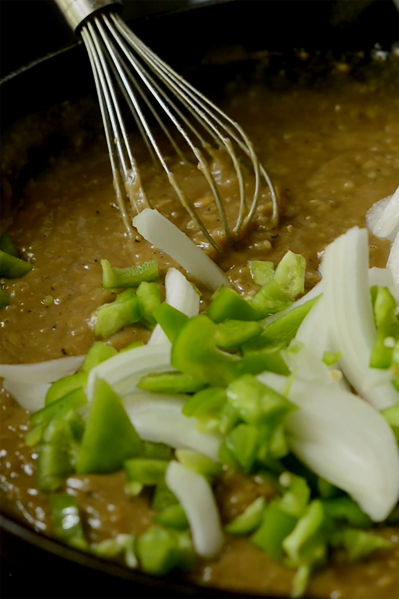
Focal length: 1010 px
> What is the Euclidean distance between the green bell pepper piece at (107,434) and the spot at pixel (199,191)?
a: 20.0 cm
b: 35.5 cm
a
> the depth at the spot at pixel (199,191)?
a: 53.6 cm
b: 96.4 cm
a
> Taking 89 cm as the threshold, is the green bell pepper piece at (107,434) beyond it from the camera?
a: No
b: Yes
a
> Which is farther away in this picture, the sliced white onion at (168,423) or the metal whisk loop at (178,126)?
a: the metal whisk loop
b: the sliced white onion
a
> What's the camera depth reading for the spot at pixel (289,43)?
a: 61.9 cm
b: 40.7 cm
a
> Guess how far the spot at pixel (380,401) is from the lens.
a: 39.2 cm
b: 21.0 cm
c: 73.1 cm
a
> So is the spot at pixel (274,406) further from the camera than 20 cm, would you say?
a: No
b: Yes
b
